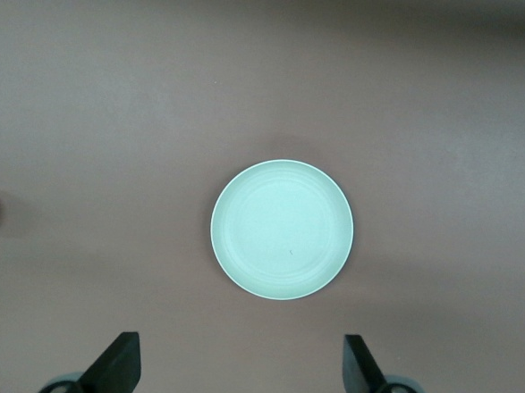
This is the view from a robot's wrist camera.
Prompt: The gripper must shift which way to line up with the green plate at (282, 229), left or right?
Response: right

Prompt: If the end effector travels 30 inches straight along where it's pointed, does it stop short of the green plate at (282, 229)? Yes or no?
Response: no

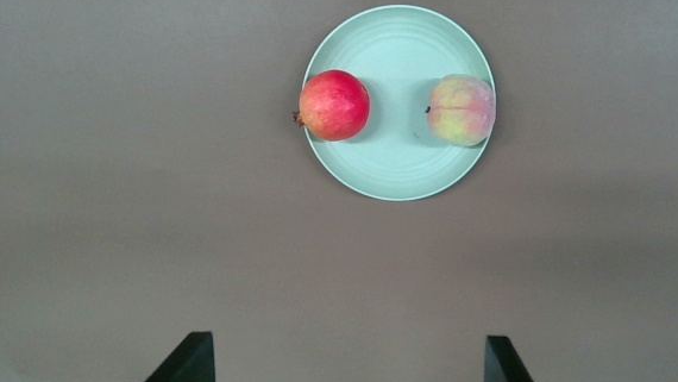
Prompt: The gripper must shift which way to line up with the red fruit at (334, 105), left or right?
Response: left

Prompt: If the end effector travels 28 inches straight along where it's pointed, does it stop short of the red fruit at (334, 105)? Yes or no?
Response: no

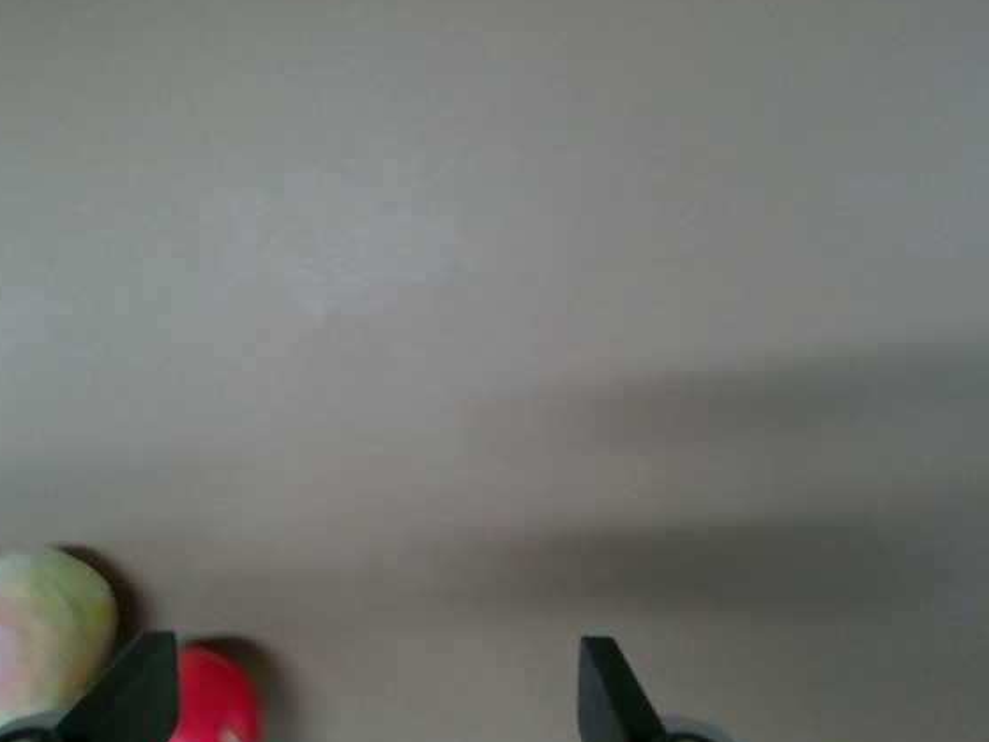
Prompt: The gripper must shift which way to line up with the red fruit at (205, 737), left or right?
Response: left

Prompt: If the end effector travels 10 inches straight along where it's pointed, does it stop short of the red fruit at (205, 737)? Yes or no?
Response: no

